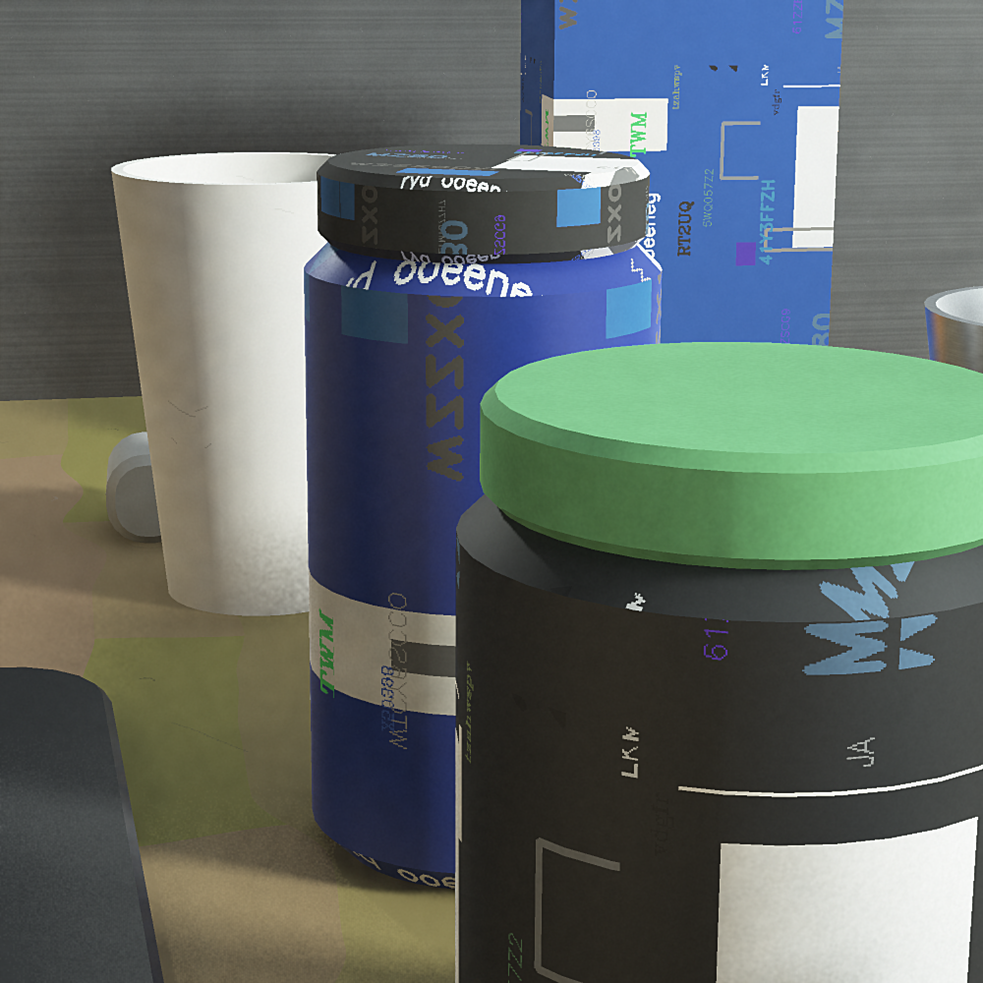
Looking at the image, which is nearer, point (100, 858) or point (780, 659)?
point (780, 659)

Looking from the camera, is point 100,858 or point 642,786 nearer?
point 642,786

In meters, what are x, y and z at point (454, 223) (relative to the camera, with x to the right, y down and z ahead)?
(-0.006, -0.047, 0.393)

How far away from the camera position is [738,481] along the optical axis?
27.6cm

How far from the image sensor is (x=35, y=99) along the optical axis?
36.32 inches

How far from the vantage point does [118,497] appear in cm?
65.1

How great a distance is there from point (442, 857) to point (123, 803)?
68 mm

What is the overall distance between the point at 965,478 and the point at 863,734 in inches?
1.36

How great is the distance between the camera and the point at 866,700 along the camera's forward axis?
0.280 m

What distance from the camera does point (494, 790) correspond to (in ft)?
0.997

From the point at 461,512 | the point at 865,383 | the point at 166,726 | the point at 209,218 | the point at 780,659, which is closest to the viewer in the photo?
the point at 780,659

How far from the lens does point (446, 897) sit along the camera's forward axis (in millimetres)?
425

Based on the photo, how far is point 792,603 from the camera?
10.92 inches

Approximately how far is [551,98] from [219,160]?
171 millimetres

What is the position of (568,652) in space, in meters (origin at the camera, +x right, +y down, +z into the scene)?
(0.010, 0.021, 0.287)

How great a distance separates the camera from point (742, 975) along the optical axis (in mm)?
288

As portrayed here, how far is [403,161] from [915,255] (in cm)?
63.1
